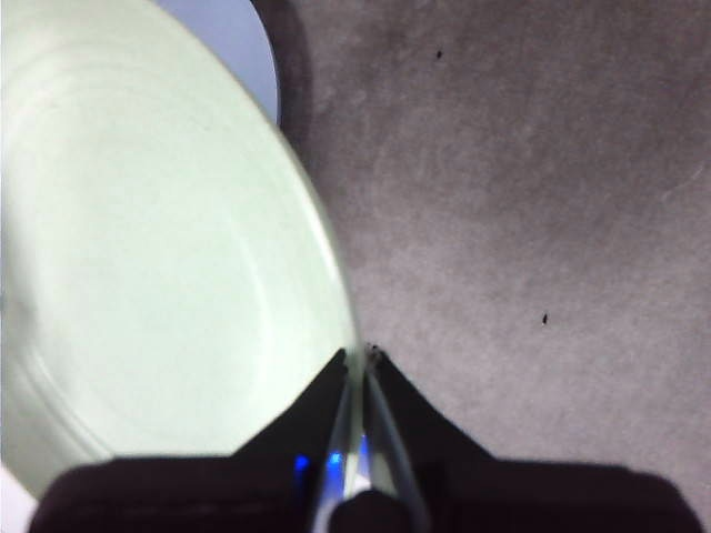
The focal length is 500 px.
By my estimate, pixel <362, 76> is 31.9 cm from the camera.
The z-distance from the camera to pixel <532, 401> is 30.1 cm.
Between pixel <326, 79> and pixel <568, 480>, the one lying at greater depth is pixel <326, 79>.
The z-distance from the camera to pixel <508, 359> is 30.4 cm.
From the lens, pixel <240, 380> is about 16.6 cm away.
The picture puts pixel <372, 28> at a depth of 31.1 cm.
